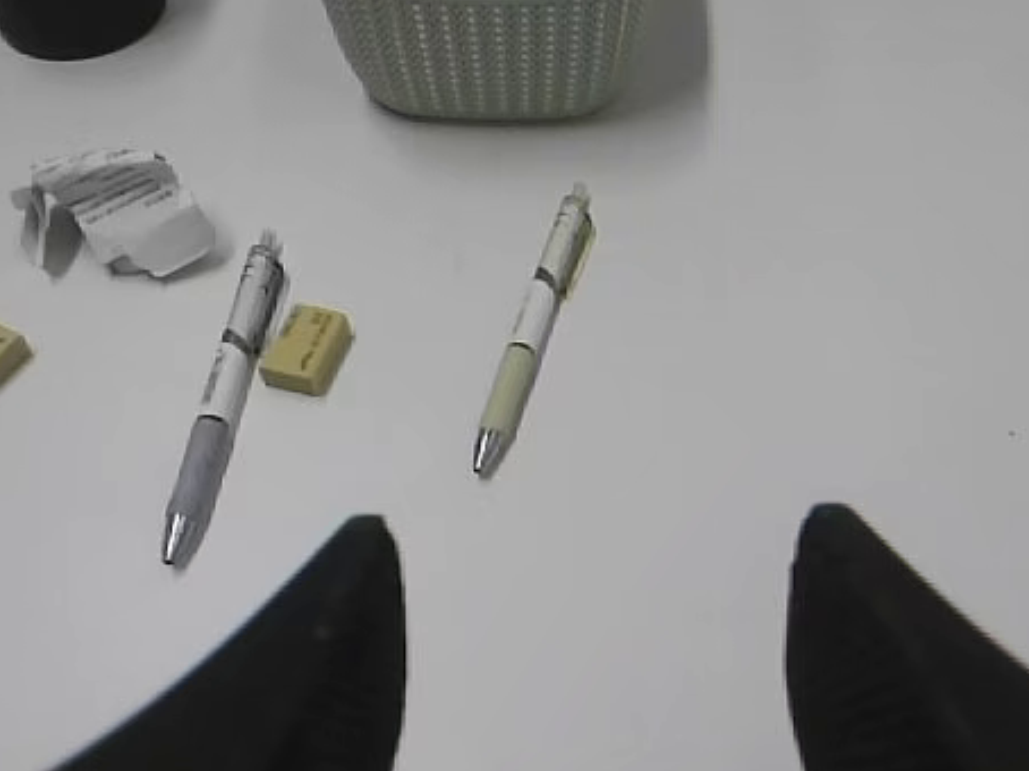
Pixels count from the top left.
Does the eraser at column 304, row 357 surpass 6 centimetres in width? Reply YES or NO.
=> NO.
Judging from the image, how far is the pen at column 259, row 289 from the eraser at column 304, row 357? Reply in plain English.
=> Roughly 4.1 centimetres.
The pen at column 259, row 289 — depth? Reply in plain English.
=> Close to 42.3 centimetres.
